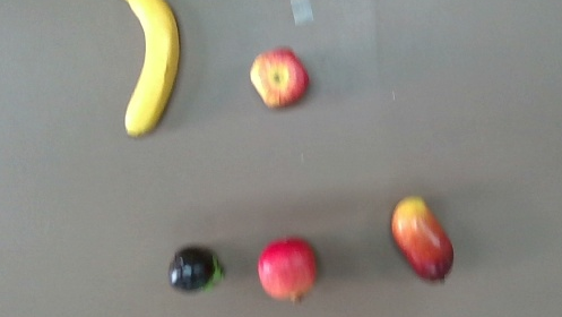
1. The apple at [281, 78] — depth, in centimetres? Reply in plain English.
The depth of the apple at [281, 78] is 52.7 cm.
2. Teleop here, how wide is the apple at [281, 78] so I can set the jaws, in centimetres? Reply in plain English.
The width across the apple at [281, 78] works out to 6.4 cm.
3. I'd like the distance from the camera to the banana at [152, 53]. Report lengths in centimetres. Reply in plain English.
Measured from the camera, the banana at [152, 53] is 53.6 cm away.
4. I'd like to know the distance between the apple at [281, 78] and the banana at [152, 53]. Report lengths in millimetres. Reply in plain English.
Going straight from the apple at [281, 78] to the banana at [152, 53] covers 164 mm.
